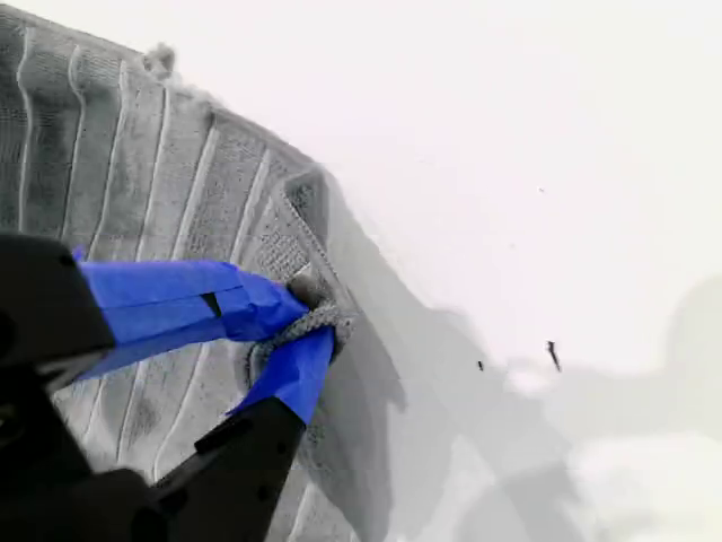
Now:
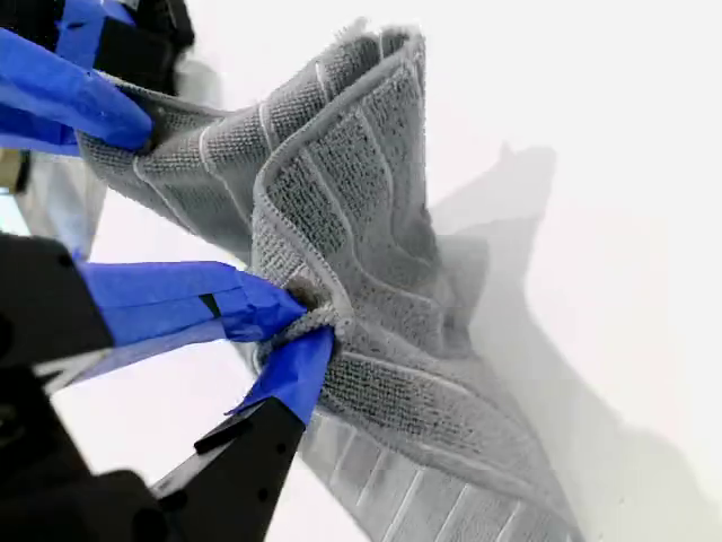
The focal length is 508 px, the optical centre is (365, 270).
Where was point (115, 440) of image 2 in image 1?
out of view
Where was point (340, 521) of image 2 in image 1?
out of view
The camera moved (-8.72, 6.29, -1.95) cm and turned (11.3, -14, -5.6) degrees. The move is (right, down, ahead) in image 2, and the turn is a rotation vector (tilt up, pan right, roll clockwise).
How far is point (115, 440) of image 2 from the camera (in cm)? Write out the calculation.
Match in image 1: out of view, so can't triangulate
Depth by eye ~ 48.1 cm
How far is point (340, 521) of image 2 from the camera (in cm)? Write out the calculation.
Match in image 1: out of view, so can't triangulate
Depth by eye ~ 30.3 cm
